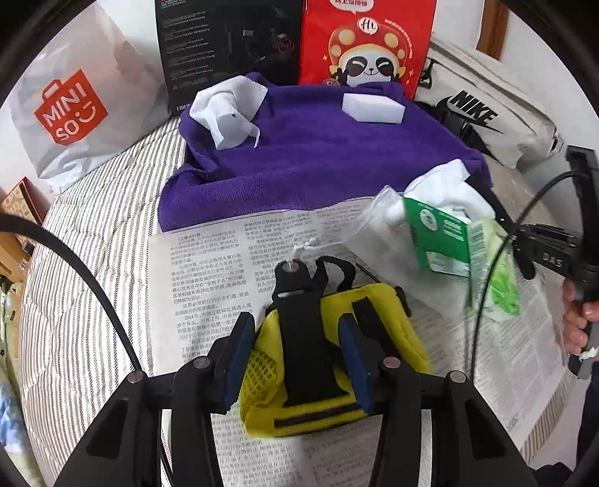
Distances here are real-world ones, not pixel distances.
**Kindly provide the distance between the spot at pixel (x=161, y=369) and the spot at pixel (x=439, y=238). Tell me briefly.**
About 8.0 inches apart.

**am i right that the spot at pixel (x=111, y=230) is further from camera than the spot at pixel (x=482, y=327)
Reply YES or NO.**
YES.

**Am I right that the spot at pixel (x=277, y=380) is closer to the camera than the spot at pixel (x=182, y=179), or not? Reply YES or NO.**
YES.

